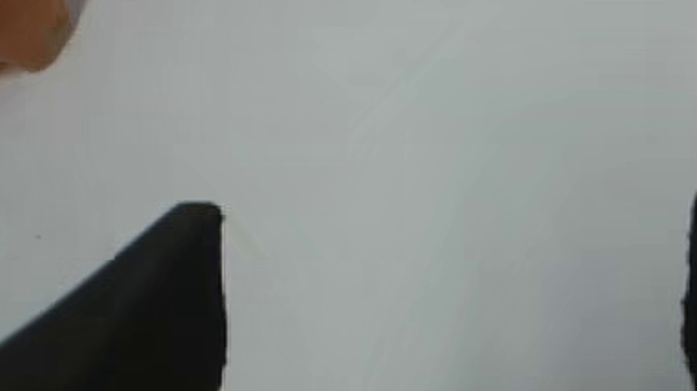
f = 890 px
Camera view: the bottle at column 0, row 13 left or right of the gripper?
Left.

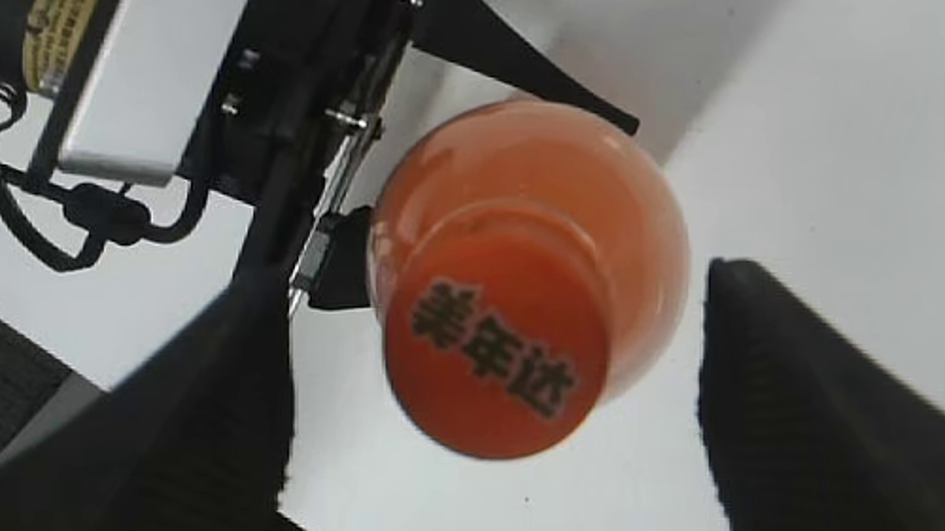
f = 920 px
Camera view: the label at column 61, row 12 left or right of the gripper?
Left.

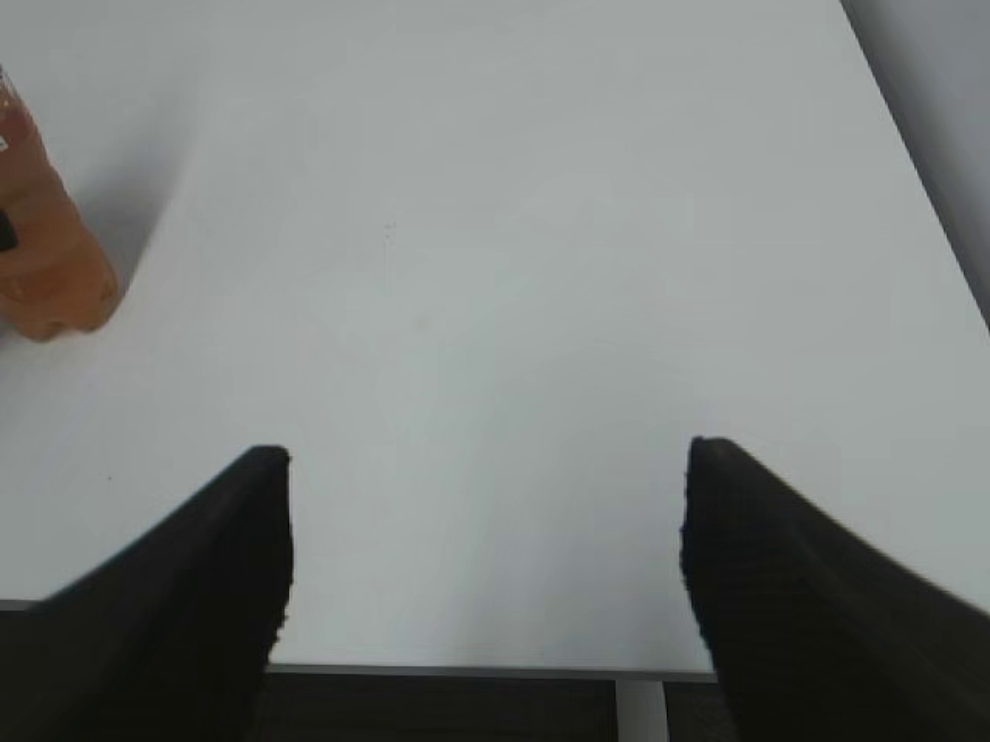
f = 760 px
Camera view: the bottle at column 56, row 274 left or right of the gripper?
Left.

